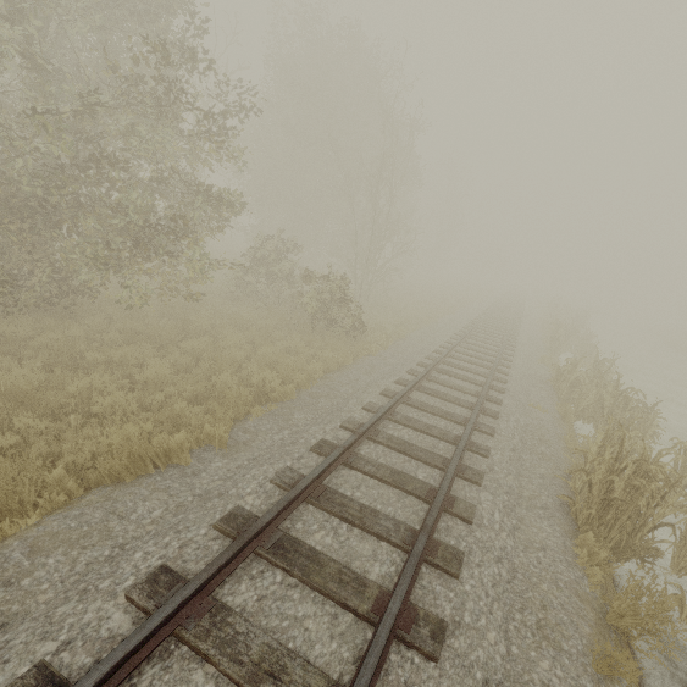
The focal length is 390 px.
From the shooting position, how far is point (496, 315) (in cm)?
2489

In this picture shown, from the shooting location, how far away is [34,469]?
4.77 meters

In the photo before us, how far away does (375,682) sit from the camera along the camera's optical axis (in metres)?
3.04

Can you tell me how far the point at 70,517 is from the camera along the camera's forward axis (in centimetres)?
430

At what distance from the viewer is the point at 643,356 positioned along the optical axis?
26.7m

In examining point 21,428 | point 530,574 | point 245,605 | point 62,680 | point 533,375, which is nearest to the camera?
point 62,680

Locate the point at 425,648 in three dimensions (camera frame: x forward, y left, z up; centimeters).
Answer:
(337, -71, -261)

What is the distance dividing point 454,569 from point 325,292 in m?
10.3

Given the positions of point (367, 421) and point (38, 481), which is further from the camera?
point (367, 421)

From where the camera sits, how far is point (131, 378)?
852 cm

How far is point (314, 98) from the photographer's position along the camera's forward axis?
23569 mm

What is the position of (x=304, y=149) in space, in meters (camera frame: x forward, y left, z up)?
(25.08, 2.46, 12.55)

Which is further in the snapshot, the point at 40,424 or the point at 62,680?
the point at 40,424

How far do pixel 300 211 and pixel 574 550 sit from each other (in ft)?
80.8

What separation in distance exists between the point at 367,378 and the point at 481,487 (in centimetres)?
441

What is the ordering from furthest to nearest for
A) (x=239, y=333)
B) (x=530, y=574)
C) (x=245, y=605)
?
(x=239, y=333) > (x=530, y=574) > (x=245, y=605)

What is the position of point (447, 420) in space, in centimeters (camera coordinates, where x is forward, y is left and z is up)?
(803, -217, -158)

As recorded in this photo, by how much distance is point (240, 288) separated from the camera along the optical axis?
16.4m

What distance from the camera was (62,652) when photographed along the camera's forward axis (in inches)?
117

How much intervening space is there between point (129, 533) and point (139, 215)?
7.98m

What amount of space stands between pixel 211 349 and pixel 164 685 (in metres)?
7.87

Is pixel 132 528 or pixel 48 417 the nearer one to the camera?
pixel 132 528
